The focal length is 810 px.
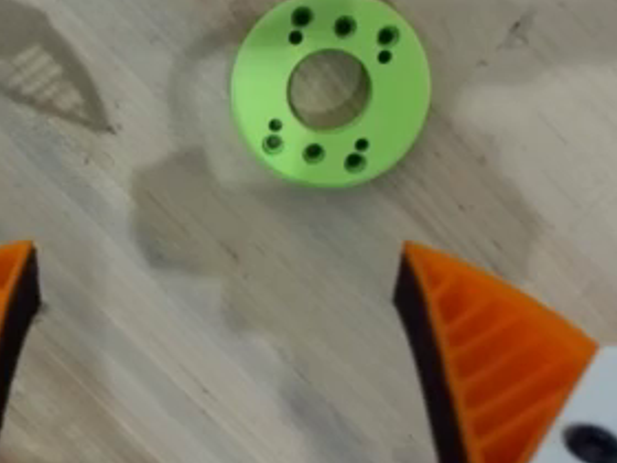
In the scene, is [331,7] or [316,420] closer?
[331,7]

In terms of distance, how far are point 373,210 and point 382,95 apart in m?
0.061

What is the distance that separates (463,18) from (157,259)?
0.185m

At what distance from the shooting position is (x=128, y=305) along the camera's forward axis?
0.411 m

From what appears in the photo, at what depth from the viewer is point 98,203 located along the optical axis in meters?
0.396

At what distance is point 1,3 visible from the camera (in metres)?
0.369

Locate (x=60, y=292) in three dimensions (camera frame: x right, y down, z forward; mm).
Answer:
(-129, 32, 409)

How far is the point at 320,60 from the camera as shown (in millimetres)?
373

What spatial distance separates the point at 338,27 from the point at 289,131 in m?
0.050

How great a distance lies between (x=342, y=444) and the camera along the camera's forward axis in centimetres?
43.2

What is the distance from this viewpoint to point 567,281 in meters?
0.409

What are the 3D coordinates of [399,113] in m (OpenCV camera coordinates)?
(0.040, -0.053, 0.366)

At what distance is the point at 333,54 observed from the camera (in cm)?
37.2

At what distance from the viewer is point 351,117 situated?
0.377 meters

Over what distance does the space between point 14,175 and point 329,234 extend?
0.528ft

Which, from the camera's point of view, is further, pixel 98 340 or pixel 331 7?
pixel 98 340

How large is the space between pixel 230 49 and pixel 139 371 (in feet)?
0.572

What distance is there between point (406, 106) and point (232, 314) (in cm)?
13.6

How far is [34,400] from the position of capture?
425 mm

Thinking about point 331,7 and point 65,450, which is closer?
point 331,7

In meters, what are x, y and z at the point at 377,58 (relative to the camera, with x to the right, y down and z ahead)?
(0.030, -0.077, 0.362)
